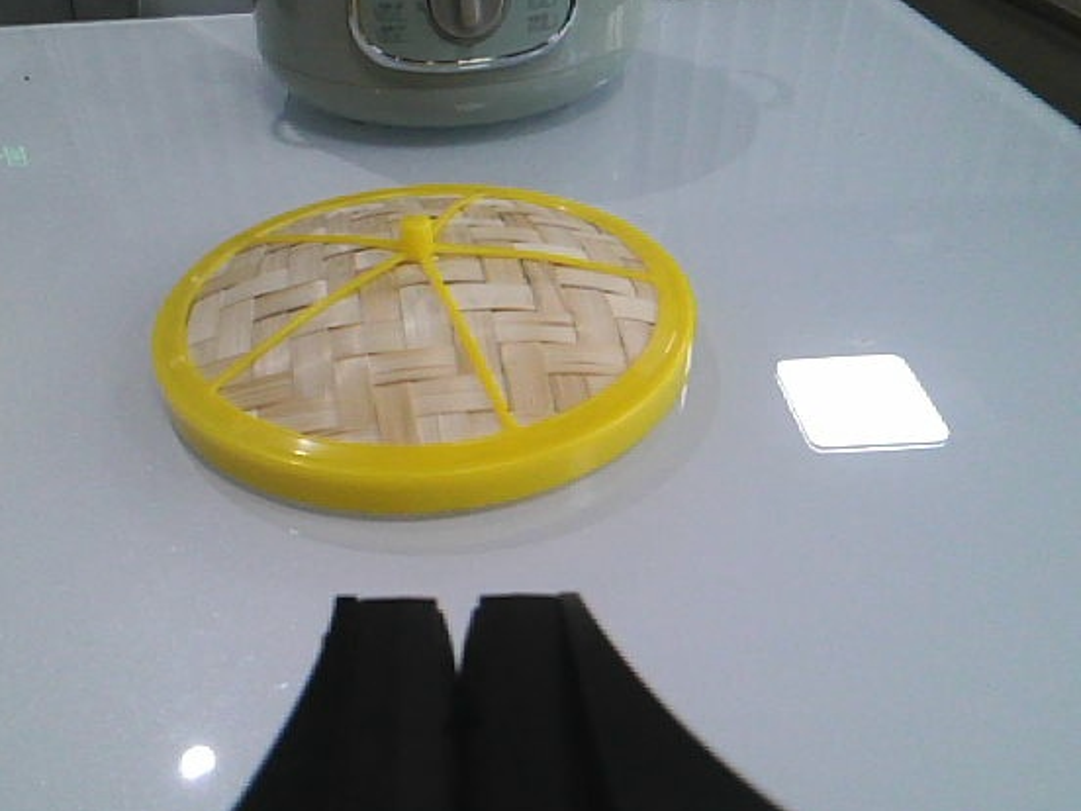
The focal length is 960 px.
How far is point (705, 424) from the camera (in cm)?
36.2
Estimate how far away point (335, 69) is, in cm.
54.8
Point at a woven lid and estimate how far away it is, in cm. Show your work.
Location: (378, 351)
Endpoints: (155, 349), (688, 349)
Size in the image = 688 - 155 = 533 px
True size: about 20.8 cm
Distance from the camera = focal length * true size / size in the image = 960 * 20.8 / 533 = 37.5 cm
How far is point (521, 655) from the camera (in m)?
0.099
